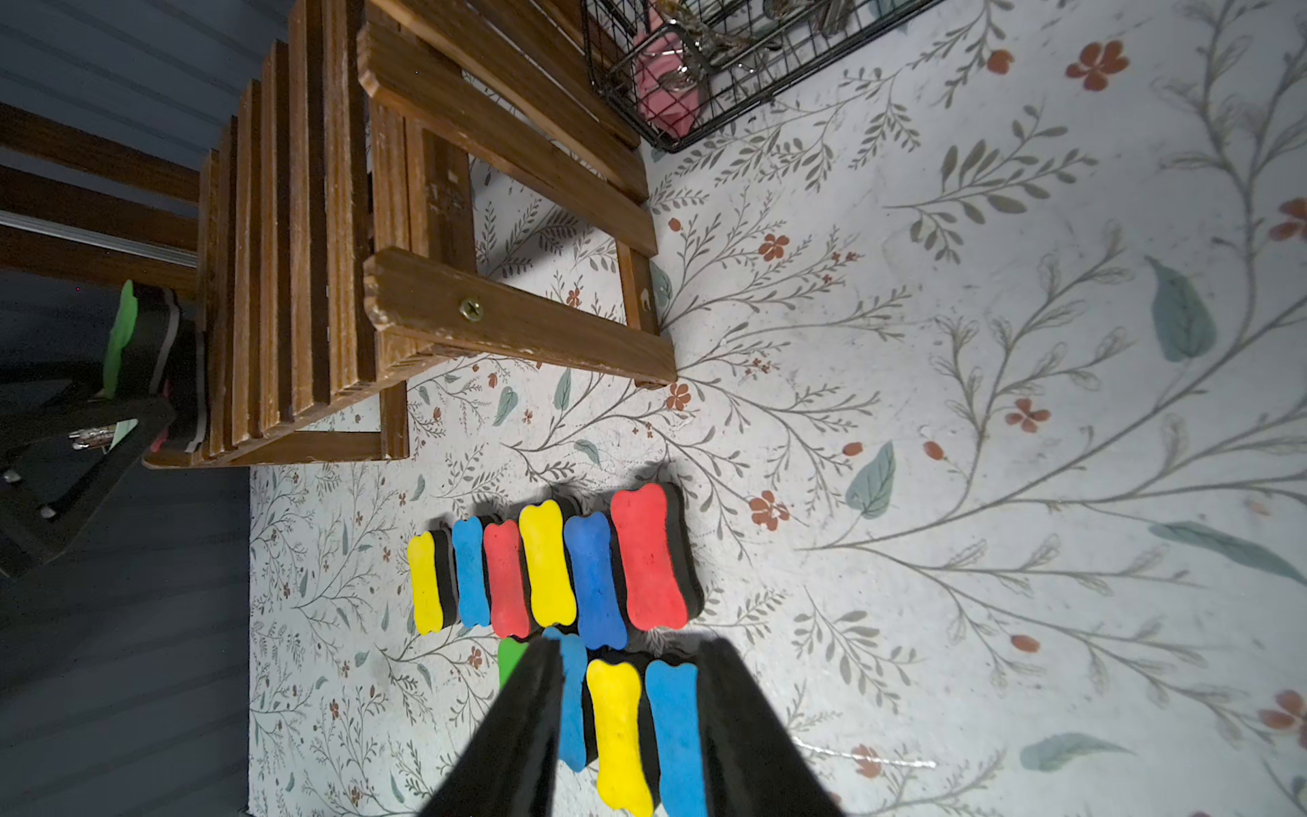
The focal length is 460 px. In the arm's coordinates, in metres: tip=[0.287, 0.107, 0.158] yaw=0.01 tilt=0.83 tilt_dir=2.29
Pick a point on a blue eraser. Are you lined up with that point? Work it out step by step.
Blue eraser: at (587, 534)
Going straight down, the gripper lands at: (821, 551)
Offset right in the picture ≈ -0.127 m
Offset up in the picture ≈ -0.001 m
Picture right, in the arm's axes = (cos(yaw), sin(yaw)) = (cos(0.01), sin(0.01)) = (1.000, 0.010)
Picture up, in the arm's axes = (-sin(yaw), cos(yaw)) = (-0.010, 1.000)
Move = offset right * picture right + offset up * picture up = -0.127 * (1.000, 0.010) + (-0.001) * (-0.010, 1.000) = (-0.127, -0.002) m
New position = tip + move = (0.287, 0.107) + (-0.127, -0.002) = (0.160, 0.105) m
Length of the move = sqrt((-0.127)^2 + (-0.002)^2) = 0.127 m
Lined up (within 0.02 m)? 0.127 >= 0.02, so no
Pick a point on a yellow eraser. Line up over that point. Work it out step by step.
Yellow eraser: at (542, 517)
Going straight down, the gripper lands at: (821, 551)
Offset right in the picture ≈ -0.167 m
Offset up in the picture ≈ 0.006 m
Picture right, in the arm's axes = (cos(yaw), sin(yaw)) = (cos(0.01), sin(0.01)) = (1.000, 0.010)
Picture up, in the arm's axes = (-sin(yaw), cos(yaw)) = (-0.010, 1.000)
Move = offset right * picture right + offset up * picture up = -0.167 * (1.000, 0.010) + 0.006 * (-0.010, 1.000) = (-0.167, 0.004) m
New position = tip + move = (0.287, 0.107) + (-0.167, 0.004) = (0.120, 0.111) m
Length of the move = sqrt((-0.167)^2 + 0.004^2) = 0.167 m
Lined up to begin with (within 0.02 m)? 0.167 >= 0.02, so no
